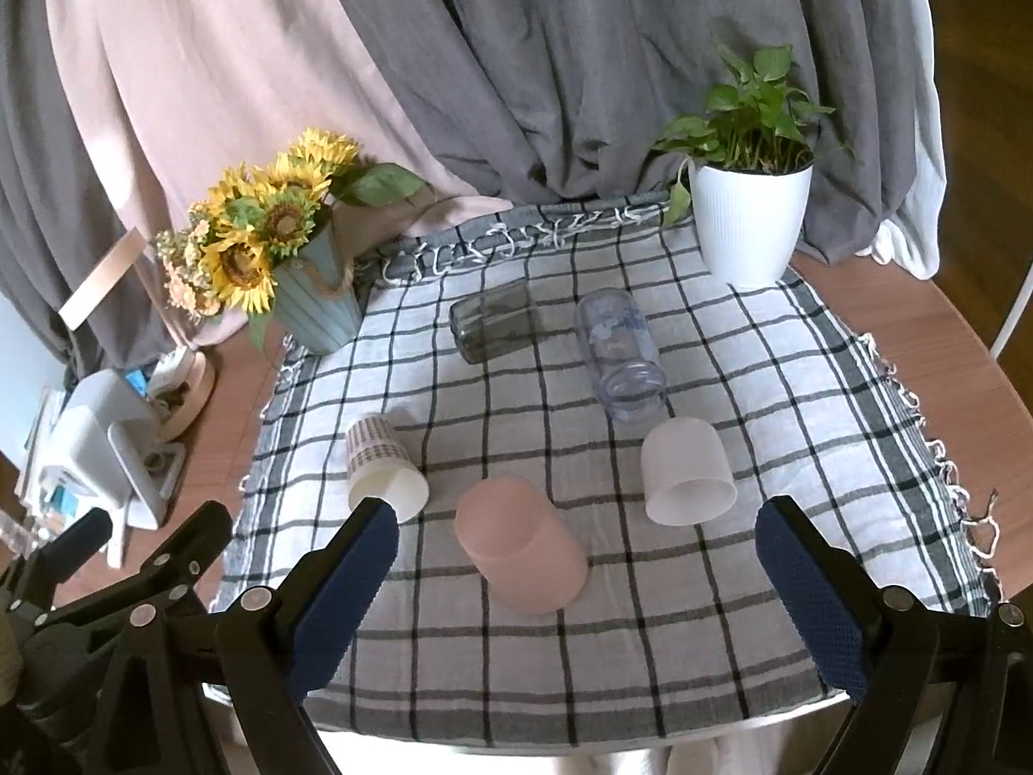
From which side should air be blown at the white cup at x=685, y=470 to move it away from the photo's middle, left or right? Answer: left
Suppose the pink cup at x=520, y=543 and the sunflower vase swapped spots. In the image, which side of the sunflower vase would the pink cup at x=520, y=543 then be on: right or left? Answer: left
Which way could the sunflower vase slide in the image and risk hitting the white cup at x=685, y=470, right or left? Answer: right
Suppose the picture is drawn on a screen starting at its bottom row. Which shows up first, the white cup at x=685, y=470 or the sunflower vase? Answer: the white cup
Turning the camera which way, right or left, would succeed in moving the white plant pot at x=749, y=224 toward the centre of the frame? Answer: right
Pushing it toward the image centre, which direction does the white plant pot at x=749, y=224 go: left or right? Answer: left
